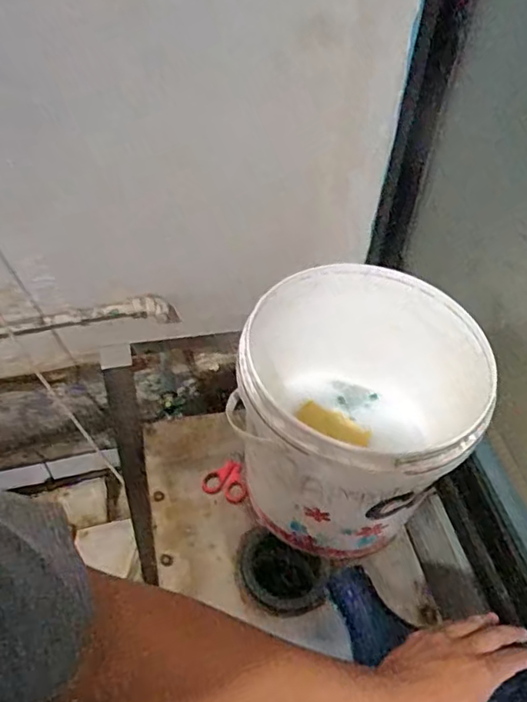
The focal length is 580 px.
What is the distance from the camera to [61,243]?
111.1cm

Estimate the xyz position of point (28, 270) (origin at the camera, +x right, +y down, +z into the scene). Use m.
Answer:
(-0.446, -0.154, 1.116)

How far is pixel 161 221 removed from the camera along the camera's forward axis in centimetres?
125.8

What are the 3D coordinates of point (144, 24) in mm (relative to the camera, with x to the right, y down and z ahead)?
(-155, -425, 751)

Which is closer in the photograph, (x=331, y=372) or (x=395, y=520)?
(x=395, y=520)

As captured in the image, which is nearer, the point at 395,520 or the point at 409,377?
the point at 395,520

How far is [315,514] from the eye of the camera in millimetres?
726

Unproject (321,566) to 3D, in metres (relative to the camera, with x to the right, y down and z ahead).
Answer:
(0.082, 0.297, 0.800)

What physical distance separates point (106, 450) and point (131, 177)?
0.715 meters

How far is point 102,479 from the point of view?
1.627 m

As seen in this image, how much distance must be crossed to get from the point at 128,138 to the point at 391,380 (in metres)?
0.651

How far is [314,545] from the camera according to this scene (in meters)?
0.792

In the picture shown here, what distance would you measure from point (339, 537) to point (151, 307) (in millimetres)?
652

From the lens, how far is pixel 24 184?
102.0cm

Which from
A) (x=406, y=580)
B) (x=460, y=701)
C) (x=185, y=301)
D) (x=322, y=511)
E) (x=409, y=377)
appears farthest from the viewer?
(x=185, y=301)

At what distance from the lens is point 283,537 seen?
81.3 cm

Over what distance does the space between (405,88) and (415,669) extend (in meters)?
0.748

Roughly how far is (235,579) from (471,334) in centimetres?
46.6

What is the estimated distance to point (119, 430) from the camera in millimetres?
1451

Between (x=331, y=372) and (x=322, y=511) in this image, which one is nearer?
(x=322, y=511)

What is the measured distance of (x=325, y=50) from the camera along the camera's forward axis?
970 millimetres

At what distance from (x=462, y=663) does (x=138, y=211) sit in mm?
1039

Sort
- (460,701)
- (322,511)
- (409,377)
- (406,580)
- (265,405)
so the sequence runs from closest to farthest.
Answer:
1. (460,701)
2. (265,405)
3. (322,511)
4. (406,580)
5. (409,377)
